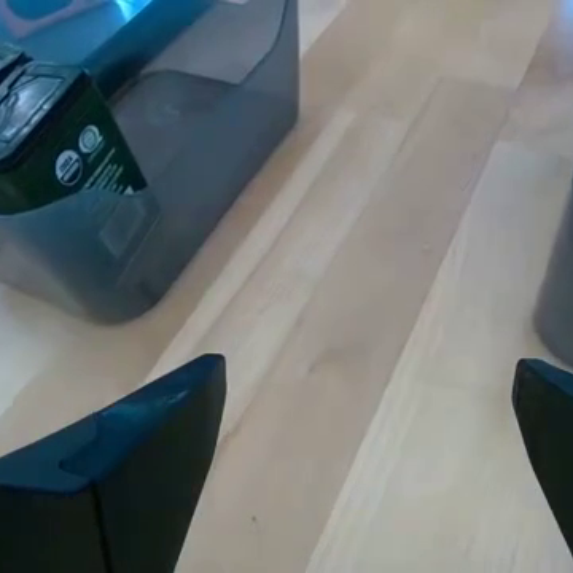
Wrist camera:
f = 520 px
**What's the approach-axis offset to the green-lidded jar at [37, 148] from the fingertips (inches)?**
3.7 inches

**What horizontal-and-vertical displacement aligns the gripper with the green-lidded jar at [37, 148] (inches)?**
4.5 inches to the left, 1.6 inches up

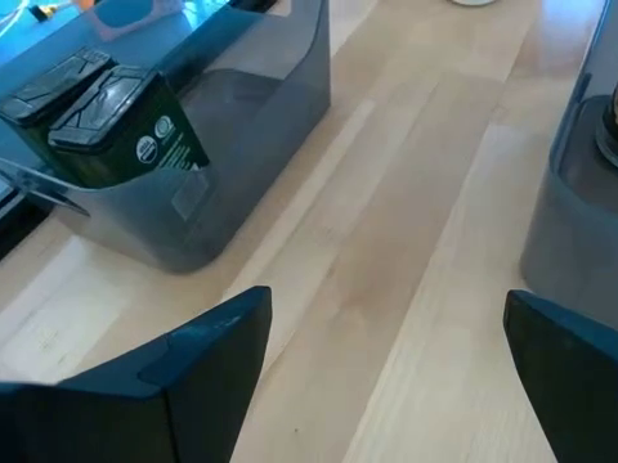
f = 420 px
**What's the approach-axis offset to the green-lidded jar at [121, 135] from the fingertips (inches)?**
3.8 inches

**What horizontal-and-vertical displacement aligns the gripper with the green-lidded jar at [121, 135] (inches)?**
4.5 inches to the left, 1.3 inches up

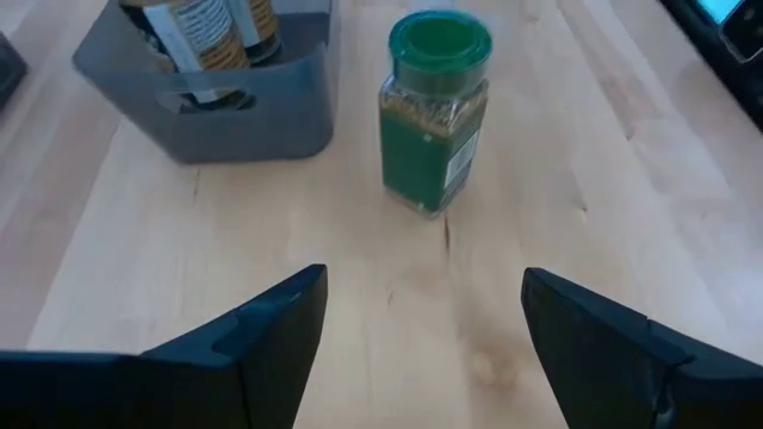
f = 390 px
**What's the approach-axis offset to the round green lid at [441, 42] from the fingertips (inches)?**
3.3 inches

**What horizontal-and-vertical displacement aligns the gripper with the round green lid at [441, 42] (inches)?**
0.5 inches to the right, 2.8 inches up

